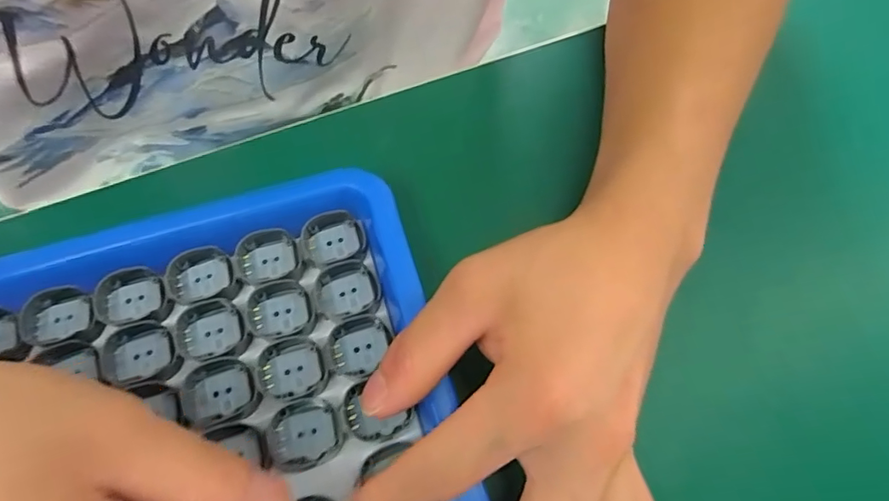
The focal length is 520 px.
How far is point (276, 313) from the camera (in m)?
0.22
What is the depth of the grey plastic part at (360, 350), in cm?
21.7
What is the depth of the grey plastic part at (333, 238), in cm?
23.7
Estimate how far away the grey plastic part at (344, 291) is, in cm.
22.7
